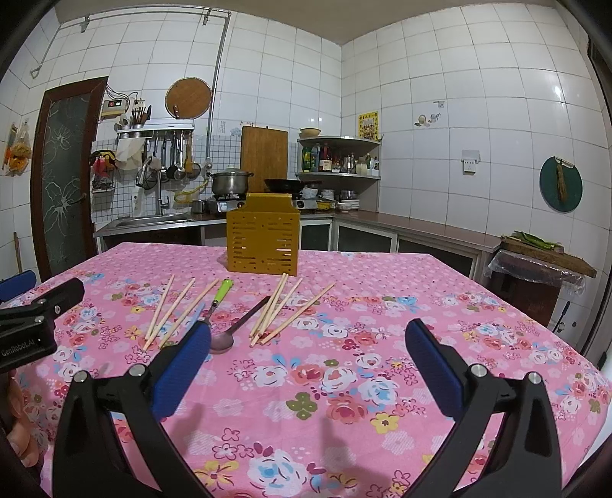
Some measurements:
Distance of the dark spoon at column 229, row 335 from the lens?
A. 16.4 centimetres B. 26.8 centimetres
B
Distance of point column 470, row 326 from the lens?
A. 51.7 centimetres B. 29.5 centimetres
B
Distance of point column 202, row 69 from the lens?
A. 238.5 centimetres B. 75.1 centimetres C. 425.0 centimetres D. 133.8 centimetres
D
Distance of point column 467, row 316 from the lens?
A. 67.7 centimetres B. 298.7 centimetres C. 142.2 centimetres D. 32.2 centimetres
D
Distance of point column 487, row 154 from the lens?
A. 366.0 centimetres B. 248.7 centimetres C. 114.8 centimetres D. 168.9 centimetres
C
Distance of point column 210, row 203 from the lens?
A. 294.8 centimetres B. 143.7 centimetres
B
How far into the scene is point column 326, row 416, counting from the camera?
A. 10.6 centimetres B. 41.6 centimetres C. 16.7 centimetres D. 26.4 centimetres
C
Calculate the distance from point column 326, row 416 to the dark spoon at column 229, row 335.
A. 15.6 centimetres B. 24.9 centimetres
A
